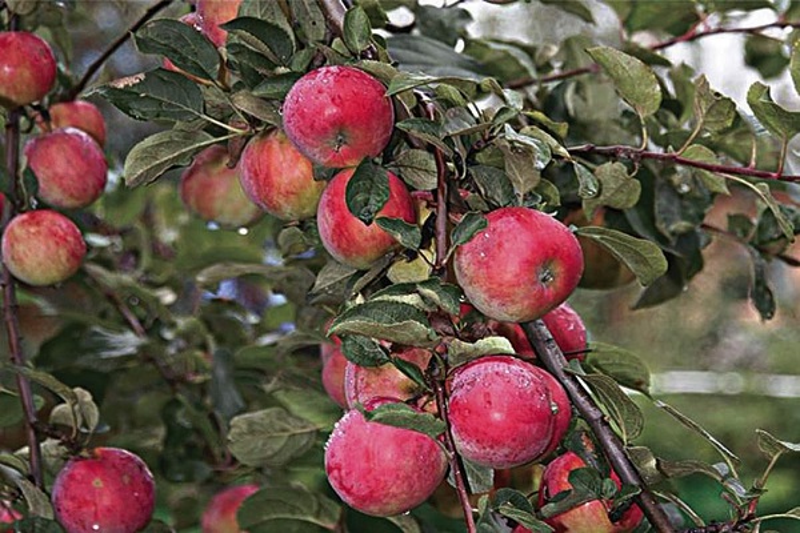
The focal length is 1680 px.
The estimated length of the green leaf at (x=155, y=96) is 2.7 inches.
The true width of the ripe red apple at (x=519, y=265) is 2.8 inches.
The distance between the camera and the ripe red apple at (x=519, y=265) comes out to 36.4 inches.
